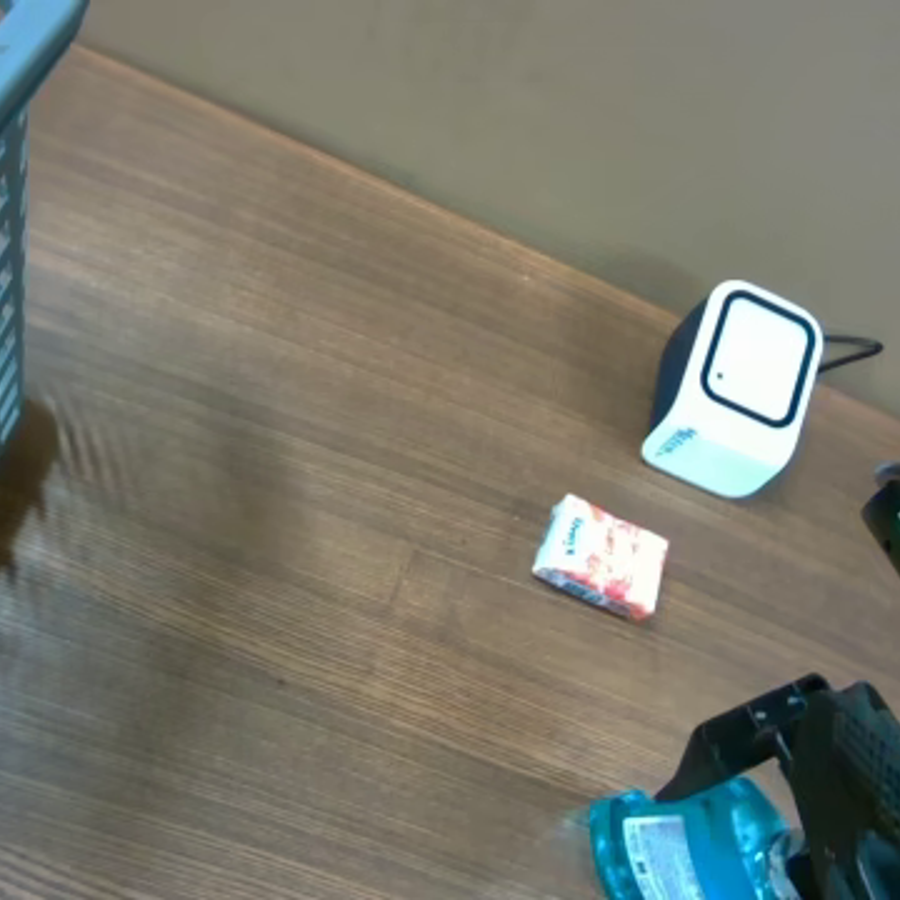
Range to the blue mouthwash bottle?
Approximately 36 cm.

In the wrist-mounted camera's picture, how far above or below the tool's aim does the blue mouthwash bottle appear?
Down: 25 cm.

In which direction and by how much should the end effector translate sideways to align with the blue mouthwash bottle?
Right: 13 cm.

